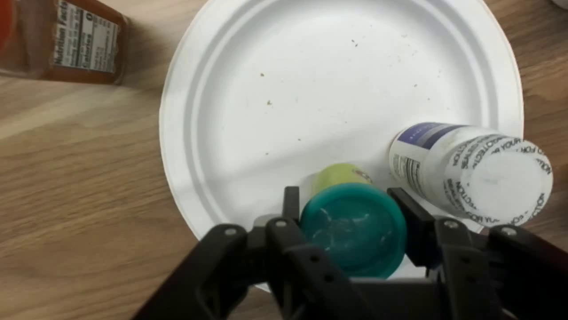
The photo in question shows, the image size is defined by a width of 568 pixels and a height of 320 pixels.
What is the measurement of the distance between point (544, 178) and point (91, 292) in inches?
10.94

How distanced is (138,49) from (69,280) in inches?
6.60

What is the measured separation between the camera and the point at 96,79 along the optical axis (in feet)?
0.572

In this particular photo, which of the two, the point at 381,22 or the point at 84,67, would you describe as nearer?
the point at 84,67

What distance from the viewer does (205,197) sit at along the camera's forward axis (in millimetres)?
205

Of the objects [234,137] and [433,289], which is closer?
[433,289]

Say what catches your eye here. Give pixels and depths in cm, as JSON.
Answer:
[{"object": "white pill bottle", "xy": [437, 156], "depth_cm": 15.4}, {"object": "white plate", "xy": [288, 98], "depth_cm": 20.7}]

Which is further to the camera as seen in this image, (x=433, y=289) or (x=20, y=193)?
(x=20, y=193)

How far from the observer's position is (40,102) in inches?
8.04

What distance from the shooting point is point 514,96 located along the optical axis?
7.66 inches

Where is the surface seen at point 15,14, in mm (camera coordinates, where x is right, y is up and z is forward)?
(-92, 50, 112)

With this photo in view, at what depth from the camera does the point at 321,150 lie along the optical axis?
0.707 ft

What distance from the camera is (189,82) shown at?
0.613 feet

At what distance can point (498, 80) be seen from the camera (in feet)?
0.633

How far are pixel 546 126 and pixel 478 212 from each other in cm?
13.1

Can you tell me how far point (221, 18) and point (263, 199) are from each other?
0.114 meters

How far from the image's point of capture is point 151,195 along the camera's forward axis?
0.219m

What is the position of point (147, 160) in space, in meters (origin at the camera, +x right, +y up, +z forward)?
(-0.091, 0.001, 0.214)
